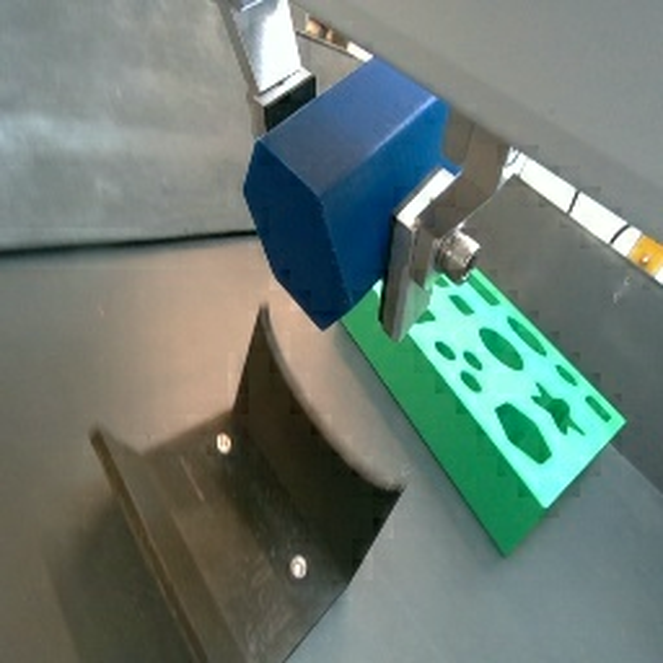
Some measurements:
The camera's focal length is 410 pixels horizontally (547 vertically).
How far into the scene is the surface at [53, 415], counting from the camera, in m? around 0.241 m
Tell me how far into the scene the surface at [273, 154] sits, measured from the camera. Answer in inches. around 4.5 in
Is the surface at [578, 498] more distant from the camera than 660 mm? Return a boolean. false
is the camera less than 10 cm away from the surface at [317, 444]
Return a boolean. false
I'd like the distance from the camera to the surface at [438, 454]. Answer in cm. around 35.2 cm
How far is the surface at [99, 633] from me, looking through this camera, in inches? around 7.3 in
